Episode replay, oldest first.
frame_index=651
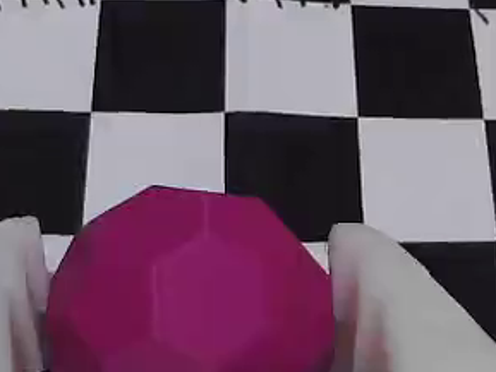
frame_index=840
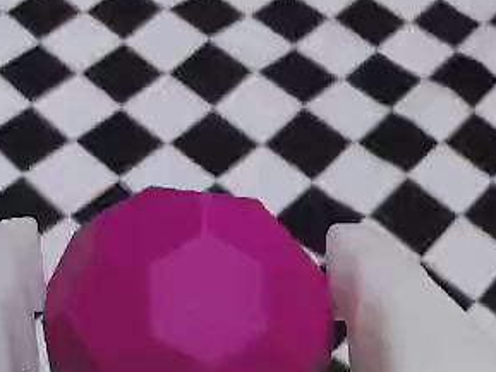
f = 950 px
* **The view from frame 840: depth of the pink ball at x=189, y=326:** 111 mm
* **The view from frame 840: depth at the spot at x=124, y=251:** 117 mm
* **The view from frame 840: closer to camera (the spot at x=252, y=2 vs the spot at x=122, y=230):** The spot at x=122, y=230
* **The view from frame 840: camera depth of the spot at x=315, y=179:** 279 mm
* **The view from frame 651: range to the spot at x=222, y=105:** 141 mm
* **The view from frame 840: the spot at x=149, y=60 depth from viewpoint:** 302 mm
